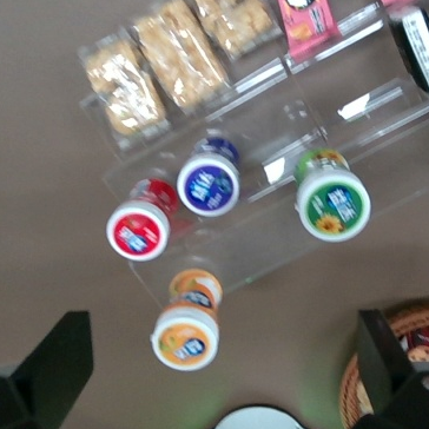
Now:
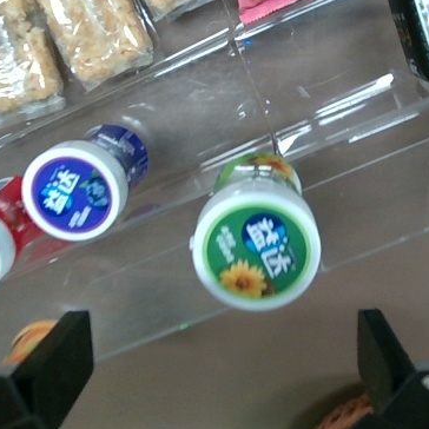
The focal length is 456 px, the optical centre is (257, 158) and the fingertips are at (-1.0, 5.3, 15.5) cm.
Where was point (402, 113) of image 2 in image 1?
[410, 112]
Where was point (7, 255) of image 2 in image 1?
[167, 229]
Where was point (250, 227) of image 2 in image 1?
[329, 194]
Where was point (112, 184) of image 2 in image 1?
[233, 178]
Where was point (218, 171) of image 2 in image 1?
[293, 162]
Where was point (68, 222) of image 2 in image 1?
[207, 204]
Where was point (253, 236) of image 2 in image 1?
[332, 199]
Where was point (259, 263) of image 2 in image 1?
[336, 213]
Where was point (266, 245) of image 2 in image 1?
[340, 203]
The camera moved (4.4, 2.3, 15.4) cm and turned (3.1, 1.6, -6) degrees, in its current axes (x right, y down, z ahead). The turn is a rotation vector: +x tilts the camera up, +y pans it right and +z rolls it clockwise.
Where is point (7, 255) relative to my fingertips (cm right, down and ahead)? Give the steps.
Same point in image 1: (167, 229)
Lens distortion: small
Without the rotation = (167, 229) rotated by (-3.1, -1.6, 6) degrees = (144, 244)
Shift in x = 144 - 7 = 137 px
Pixels from centre = 144 - 257 = -113 px
Depth = (focal length * move right - pixels from centre * move ahead) / shift = (456 * 4.4 - (-113) * 15.4) / 137 = (2006.4 - (-1740.2)) / 137 = 3746.6 / 137 = 27.3 cm
Right of the camera ≈ -15.1 cm
Down from the camera ≈ 5.9 cm
Offset = (right, down, depth) - fingertips = (-15.1, 5.9, 27.3) - (-1.0, 5.3, 15.5) = (-14.1, 0.6, 11.8) cm
Would closing now pinch that exact spot? no
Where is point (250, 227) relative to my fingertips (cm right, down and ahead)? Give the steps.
Same point in image 1: (329, 194)
Lens distortion: small
Without the rotation = (329, 194) rotated by (-3.1, -1.6, 6) degrees = (311, 225)
Shift in x = 311 - 250 = 61 px
Pixels from centre = 311 - 257 = 54 px
Depth = (focal length * move right - pixels from centre * move ahead) / shift = (456 * 4.4 - 54 * 15.4) / 61 = (2006.4 - 831.6) / 61 = 1174.8 / 61 = 19.3 cm
Right of the camera = (x - centre x) * depth / focal length = (250 - 257) * 19.3 / 456 = -0.3 cm
Down from the camera = (y - centre y) * depth / focal length = (227 - 158) * 19.3 / 456 = 2.9 cm
Offset = (right, down, depth) - fingertips = (-0.3, 2.9, 19.3) - (-1.0, 5.3, 15.5) = (0.7, -2.4, 3.8) cm
Would closing now pinch that exact spot? no
